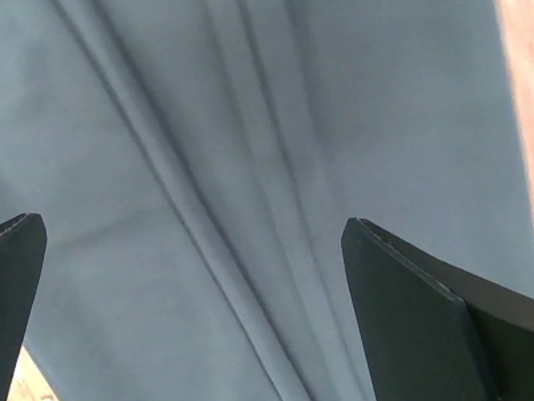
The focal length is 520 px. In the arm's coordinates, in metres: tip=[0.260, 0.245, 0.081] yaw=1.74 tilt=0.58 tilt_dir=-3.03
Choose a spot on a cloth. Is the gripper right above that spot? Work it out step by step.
Cloth: pixel (211, 193)
Going straight down, the gripper lands at: (186, 161)
Offset right in the picture: about 0.010 m
Offset up in the picture: about -0.014 m
Picture right, in the arm's axes = (cos(yaw), sin(yaw)) = (cos(1.74), sin(1.74)) = (-0.168, 0.986)
Picture up, in the arm's axes = (-sin(yaw), cos(yaw)) = (-0.986, -0.168)
Move = offset right * picture right + offset up * picture up = 0.010 * (-0.168, 0.986) + (-0.014) * (-0.986, -0.168) = (0.012, 0.012) m
Goal = tip + move = (0.260, 0.245) + (0.012, 0.012) = (0.272, 0.257) m
Length of the move = sqrt(0.012^2 + 0.012^2) = 0.017 m
Lined up (within 0.02 m)? 0.017 < 0.02, so yes
